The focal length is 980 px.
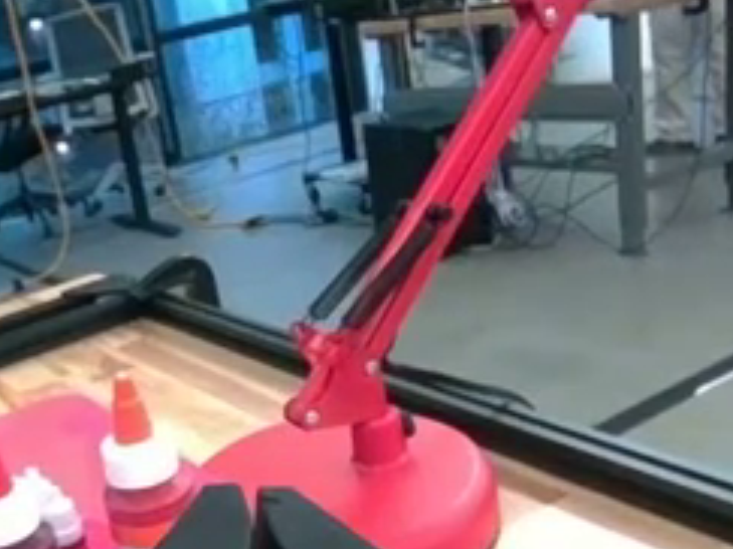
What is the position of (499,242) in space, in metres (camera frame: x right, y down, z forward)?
(0.452, -0.105, 3.719)

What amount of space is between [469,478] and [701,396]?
201.8 cm

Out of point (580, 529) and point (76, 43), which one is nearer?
point (580, 529)

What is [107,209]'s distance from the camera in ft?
14.461

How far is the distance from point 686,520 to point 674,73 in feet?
11.985

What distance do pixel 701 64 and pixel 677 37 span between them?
0.422 ft

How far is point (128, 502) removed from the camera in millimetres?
419

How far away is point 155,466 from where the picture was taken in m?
0.422

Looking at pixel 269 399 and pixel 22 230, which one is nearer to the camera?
pixel 269 399

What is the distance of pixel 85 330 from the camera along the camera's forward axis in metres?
0.819

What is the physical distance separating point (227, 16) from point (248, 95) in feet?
1.203

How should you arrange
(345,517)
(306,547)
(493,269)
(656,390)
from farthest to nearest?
(493,269)
(656,390)
(345,517)
(306,547)

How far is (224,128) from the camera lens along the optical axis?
471.6 cm

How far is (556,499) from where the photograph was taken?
1.584ft

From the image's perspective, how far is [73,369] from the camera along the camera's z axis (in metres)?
0.741

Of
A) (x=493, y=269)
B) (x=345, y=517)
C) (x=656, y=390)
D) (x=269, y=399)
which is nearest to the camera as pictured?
(x=345, y=517)

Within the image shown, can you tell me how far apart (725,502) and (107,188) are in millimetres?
4175

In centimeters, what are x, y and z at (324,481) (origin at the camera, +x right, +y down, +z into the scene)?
(-2.0, 9.6, 45.5)

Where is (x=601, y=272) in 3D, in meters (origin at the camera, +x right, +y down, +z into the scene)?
(0.706, 0.005, 3.264)

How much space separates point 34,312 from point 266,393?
11.61 inches

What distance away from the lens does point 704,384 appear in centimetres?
240.8

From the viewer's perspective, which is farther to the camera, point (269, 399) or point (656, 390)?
point (656, 390)

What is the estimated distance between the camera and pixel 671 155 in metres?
3.838
